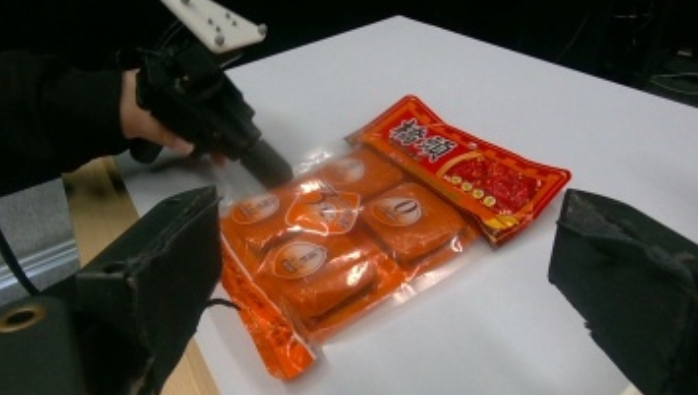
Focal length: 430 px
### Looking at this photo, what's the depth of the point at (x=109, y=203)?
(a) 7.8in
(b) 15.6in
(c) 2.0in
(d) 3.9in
(b)

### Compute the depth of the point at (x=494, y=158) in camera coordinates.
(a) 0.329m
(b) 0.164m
(a)

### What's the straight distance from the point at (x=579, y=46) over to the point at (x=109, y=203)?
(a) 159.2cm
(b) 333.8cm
(a)

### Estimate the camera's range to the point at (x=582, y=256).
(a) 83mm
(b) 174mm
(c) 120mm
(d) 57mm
(a)

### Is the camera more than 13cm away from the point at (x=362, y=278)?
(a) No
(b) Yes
(b)

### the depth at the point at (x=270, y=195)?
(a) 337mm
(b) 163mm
(a)

